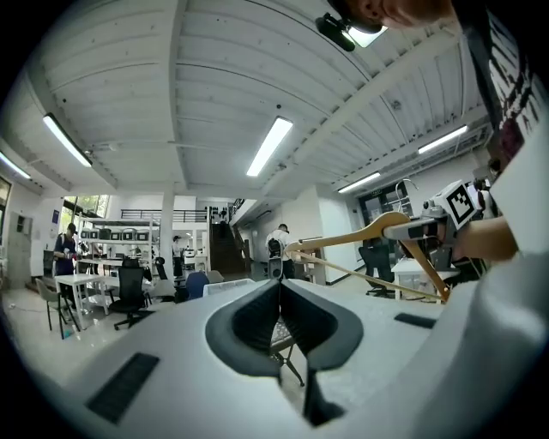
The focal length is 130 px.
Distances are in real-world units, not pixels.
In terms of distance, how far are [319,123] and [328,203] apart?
2.472m

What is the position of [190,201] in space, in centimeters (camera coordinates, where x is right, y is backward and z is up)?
(-557.3, -738.3, 103.7)

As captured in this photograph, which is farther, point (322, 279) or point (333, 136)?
point (322, 279)

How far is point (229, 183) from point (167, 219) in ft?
5.636

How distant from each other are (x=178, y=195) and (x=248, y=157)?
2066 mm

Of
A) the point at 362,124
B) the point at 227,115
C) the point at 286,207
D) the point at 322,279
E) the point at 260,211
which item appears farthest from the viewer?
the point at 260,211

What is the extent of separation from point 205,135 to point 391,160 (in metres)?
3.870

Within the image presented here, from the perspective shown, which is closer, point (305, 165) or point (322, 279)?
point (305, 165)

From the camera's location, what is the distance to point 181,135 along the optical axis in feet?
4.848

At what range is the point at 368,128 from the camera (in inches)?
65.27

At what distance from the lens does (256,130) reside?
169.1cm

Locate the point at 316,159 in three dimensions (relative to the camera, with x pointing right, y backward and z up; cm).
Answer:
(85.2, -255.5, 125.9)

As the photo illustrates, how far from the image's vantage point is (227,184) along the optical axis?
3.231m

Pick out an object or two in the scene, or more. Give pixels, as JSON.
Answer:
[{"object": "hanger", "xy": [353, 237]}]

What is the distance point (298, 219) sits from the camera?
4189mm

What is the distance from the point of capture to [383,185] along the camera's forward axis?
11.393 ft

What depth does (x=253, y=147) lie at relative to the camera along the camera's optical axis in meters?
2.047

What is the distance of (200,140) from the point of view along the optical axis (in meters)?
1.658
